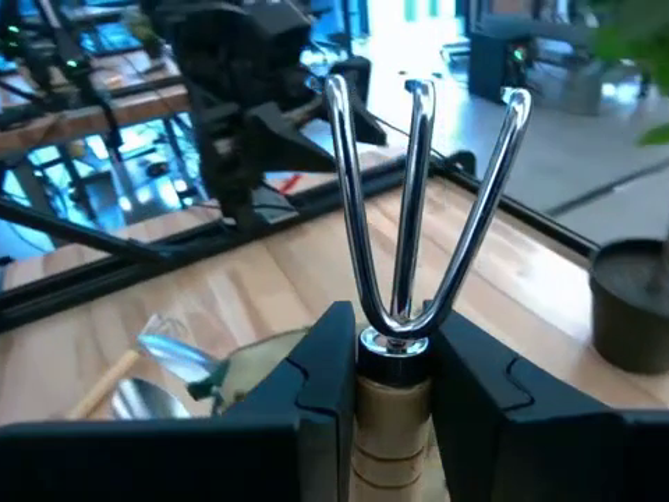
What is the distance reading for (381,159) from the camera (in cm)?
87.2

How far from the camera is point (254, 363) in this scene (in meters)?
0.33

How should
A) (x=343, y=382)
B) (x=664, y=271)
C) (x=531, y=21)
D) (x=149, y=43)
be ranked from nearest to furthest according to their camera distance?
(x=343, y=382) < (x=664, y=271) < (x=149, y=43) < (x=531, y=21)

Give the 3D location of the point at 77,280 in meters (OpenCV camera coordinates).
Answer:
(-0.369, 0.043, 0.665)

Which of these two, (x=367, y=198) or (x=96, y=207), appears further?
(x=96, y=207)

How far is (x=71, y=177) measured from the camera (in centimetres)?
273.5

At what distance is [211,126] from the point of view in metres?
0.36

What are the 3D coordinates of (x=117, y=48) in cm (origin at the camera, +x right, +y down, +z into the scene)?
(-110.1, -103.3, 233.9)

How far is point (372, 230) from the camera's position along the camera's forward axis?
70.8cm

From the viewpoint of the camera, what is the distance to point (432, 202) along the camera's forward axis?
0.75 metres

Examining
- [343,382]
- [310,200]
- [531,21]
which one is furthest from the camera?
[531,21]

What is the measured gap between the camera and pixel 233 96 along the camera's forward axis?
1.311ft

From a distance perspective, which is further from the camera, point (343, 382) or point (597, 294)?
point (597, 294)

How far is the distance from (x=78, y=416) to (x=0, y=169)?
1.40 metres

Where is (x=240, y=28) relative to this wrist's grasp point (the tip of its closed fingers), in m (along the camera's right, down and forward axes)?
(-0.095, -0.207, 0.280)

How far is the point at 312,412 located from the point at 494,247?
618 millimetres

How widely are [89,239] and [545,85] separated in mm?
3596

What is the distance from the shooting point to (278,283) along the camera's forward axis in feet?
2.06

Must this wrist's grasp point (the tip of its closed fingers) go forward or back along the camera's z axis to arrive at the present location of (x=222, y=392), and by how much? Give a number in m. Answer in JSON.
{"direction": "forward", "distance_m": 0.206}

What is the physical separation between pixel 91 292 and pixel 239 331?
241 millimetres

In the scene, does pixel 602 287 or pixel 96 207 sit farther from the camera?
pixel 96 207

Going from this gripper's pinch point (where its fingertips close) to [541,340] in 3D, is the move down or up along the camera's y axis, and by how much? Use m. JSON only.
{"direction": "down", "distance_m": 0.080}

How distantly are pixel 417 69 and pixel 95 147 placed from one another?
2.90 m

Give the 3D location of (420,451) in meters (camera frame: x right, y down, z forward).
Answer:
(0.018, 0.042, 0.095)

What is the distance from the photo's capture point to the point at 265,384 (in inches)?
2.65

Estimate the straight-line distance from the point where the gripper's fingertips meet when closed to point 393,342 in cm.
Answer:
1.8

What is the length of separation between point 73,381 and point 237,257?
26.5 centimetres
